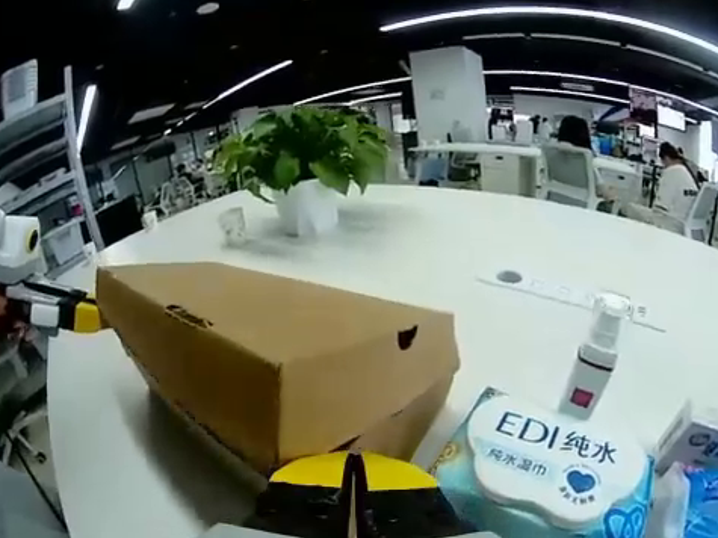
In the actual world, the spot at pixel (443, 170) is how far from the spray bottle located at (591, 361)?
4.32 m
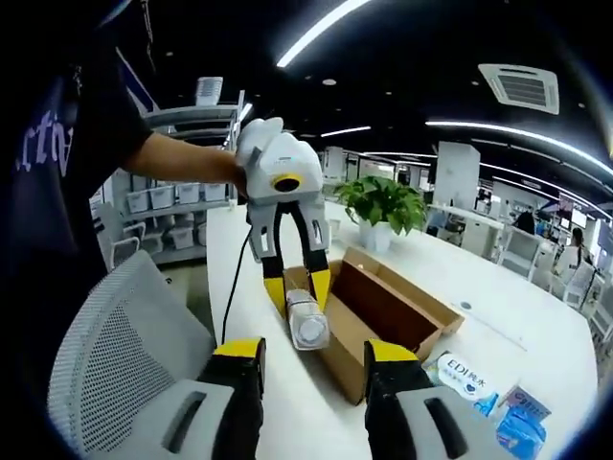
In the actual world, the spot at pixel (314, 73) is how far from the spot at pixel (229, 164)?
3.34 m
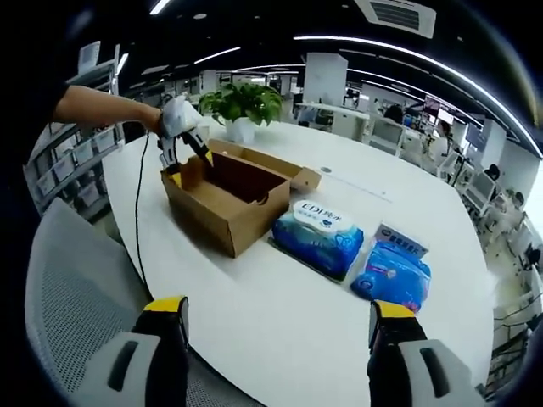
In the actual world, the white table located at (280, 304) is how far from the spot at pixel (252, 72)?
6.66 m
